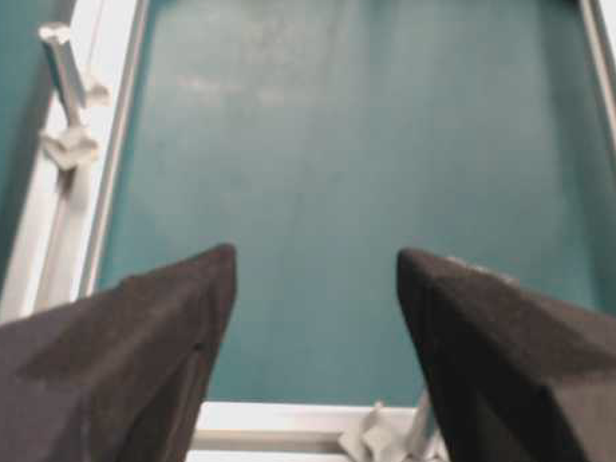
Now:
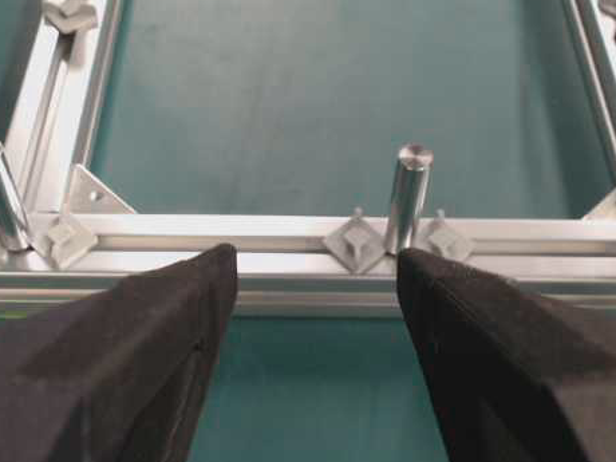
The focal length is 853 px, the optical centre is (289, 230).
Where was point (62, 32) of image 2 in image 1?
[61, 169]
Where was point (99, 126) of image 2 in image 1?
[100, 267]
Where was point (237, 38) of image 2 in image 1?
[250, 157]
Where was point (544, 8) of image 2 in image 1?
[582, 124]
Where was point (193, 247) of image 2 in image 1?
[198, 438]
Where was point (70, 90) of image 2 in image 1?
[68, 236]
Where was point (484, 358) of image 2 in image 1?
on the gripper
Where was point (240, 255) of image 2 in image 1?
[248, 452]
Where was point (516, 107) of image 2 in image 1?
[549, 249]
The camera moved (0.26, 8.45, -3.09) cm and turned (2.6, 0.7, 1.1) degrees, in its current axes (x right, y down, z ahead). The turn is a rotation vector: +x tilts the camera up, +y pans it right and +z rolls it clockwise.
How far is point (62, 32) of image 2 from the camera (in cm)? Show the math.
Match in image 1: (61, 169)
Lens distortion: small
Without the rotation = (61, 169) rotated by (-2.6, -0.7, -1.1) degrees = (50, 212)
Disparity in y = 212 - 32 = 180 px
Pixels from centre = 212 - 230 = -18 px
Depth = (focal length * move down - pixels from centre * move ahead) / disparity = (853 * 8.45 - (-18) * (-3.09)) / 180 = (7207.85 - 55.62) / 180 = 7152.23 / 180 = 39.7 cm
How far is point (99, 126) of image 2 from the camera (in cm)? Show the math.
Match in image 1: (100, 267)
Lens distortion: small
Without the rotation = (100, 267) rotated by (-2.6, -0.7, -1.1) degrees = (90, 310)
Disparity in y = 310 - 126 = 184 px
Pixels from centre = 310 - 230 = 80 px
Depth = (focal length * move down - pixels from centre * move ahead) / disparity = (853 * 8.45 - 80 * (-3.09)) / 184 = (7207.85 - (-247.2)) / 184 = 7455.05 / 184 = 40.5 cm
